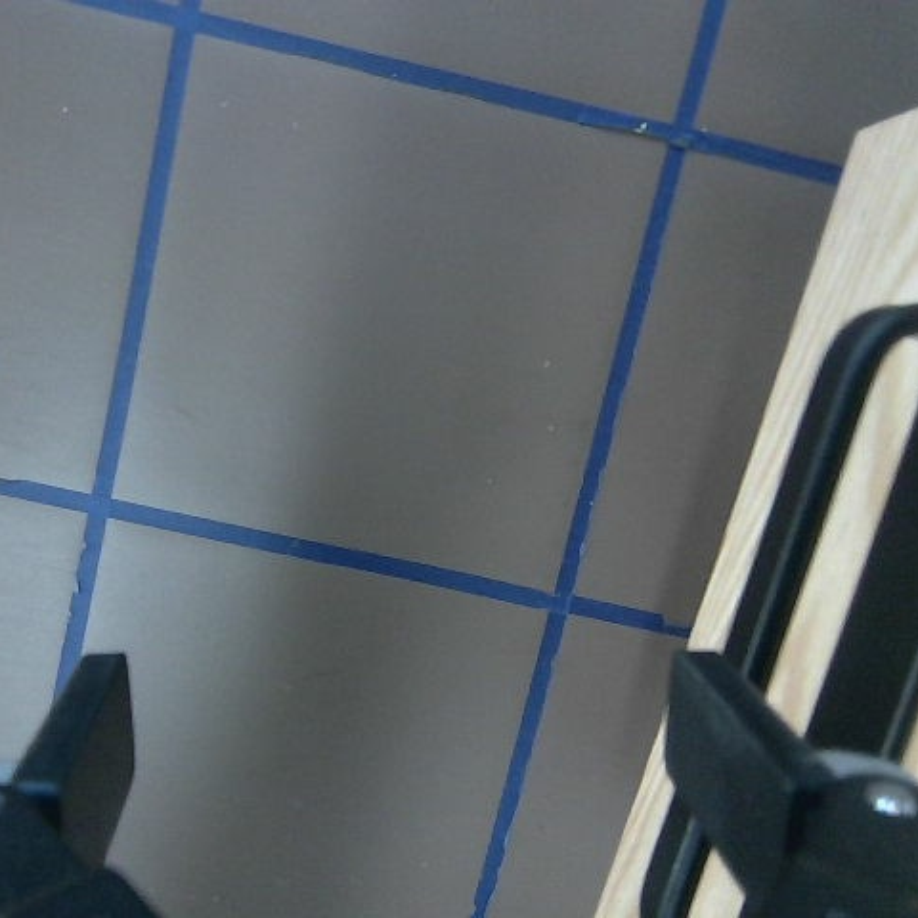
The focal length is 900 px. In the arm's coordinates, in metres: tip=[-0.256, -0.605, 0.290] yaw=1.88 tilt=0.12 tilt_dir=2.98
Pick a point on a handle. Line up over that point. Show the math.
Handle: pixel (798, 524)
Where the gripper would land: (338, 475)
Gap right in the image ~ 0.089 m
Gap up in the image ~ 0.020 m, after correcting for the viewing angle (in raw pixels, the point is below the landing spot)
Image right, in the arm's axes = (cos(yaw), sin(yaw)) = (cos(1.88), sin(1.88)) = (-0.304, 0.953)
Image up, in the arm's axes = (-sin(yaw), cos(yaw)) = (-0.953, -0.304)
Move = gap right * image right + gap up * image up = 0.089 * (-0.304, 0.953) + 0.020 * (-0.953, -0.304) = (-0.046, 0.079) m
Target = tip + move = (-0.256, -0.605) + (-0.046, 0.079) = (-0.302, -0.526) m
Length of the move = sqrt((-0.046)**2 + 0.079**2) = 0.091 m
Lined up already (within 0.02 m)? 0.091 >= 0.02, so no
